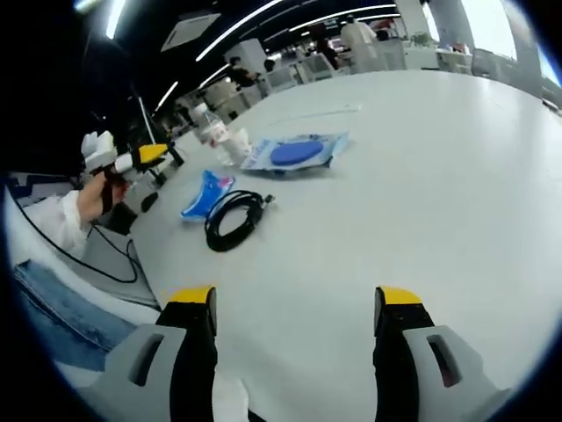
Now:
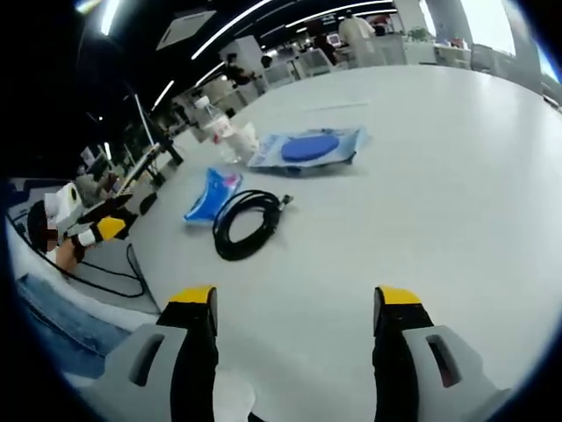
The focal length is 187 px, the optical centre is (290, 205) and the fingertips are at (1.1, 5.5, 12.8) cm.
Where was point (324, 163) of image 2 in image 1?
[305, 167]
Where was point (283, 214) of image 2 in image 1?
[266, 212]
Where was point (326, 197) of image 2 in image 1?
[304, 197]
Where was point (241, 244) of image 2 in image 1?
[226, 238]
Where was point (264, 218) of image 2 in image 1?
[248, 215]
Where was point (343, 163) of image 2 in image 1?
[323, 167]
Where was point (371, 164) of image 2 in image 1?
[354, 167]
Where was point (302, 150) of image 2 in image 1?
[288, 155]
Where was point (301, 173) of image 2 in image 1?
[285, 176]
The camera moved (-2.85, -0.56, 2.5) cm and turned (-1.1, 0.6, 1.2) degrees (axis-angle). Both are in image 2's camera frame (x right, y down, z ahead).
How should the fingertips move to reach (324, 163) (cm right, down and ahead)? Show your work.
Same point in image 1: (305, 167)
Lens distortion: small
Corrected for the turn = (305, 167) rotated by (1.1, -0.6, -1.2) degrees = (302, 163)
Parallax in x = 302 - 324 = -22 px
Pixels from centre = 302 - 290 = 12 px
Depth = (focal length * move right - pixels from centre * move ahead) / parallax = (187 * (-2.85) - 12 * 2.5) / (-22) = (-532.95 - 30) / (-22) = -562.95 / (-22) = 25.6 cm
Right of the camera: about 4.8 cm
Down from the camera: about -5.9 cm
Offset = (right, down, depth) - fingertips = (4.8, -5.9, 25.6) - (1.1, 5.5, 12.8) = (3.7, -11.4, 12.8) cm
Between the fingers? no
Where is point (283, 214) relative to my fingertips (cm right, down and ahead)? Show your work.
Same point in image 1: (266, 212)
Lens distortion: small
Corrected for the turn = (266, 212) rotated by (1.1, -0.6, -1.2) degrees = (264, 209)
Parallax in x = 264 - 283 = -19 px
Pixels from centre = 264 - 290 = -26 px
Depth = (focal length * move right - pixels from centre * move ahead) / parallax = (187 * (-2.85) - (-26) * 2.5) / (-19) = (-532.95 - (-65)) / (-19) = -467.95 / (-19) = 24.6 cm
Right of the camera = (x - centre x) * depth / focal length = (283 - 290) * 24.6 / 187 = -0.9 cm
Down from the camera = (y - centre y) * depth / focal length = (214 - 205) * 24.6 / 187 = 1.2 cm
Offset = (right, down, depth) - fingertips = (-0.9, 1.2, 24.6) - (1.1, 5.5, 12.8) = (-2.0, -4.3, 11.8) cm
Between the fingers? no
